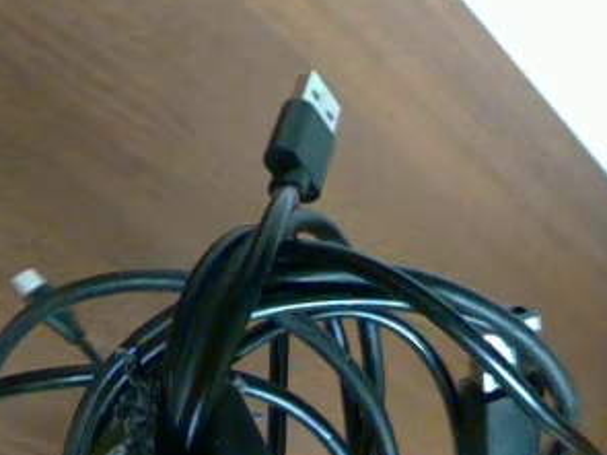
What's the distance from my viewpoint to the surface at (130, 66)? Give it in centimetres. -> 29.4 cm
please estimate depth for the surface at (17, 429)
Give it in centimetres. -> 24.7 cm
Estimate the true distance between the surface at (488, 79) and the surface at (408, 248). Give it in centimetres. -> 17.1 cm
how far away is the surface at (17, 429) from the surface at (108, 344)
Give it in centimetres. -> 4.9 cm
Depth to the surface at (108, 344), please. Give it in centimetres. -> 27.7 cm
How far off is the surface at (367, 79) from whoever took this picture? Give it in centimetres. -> 42.0 cm
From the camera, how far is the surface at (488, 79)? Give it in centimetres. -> 52.8 cm
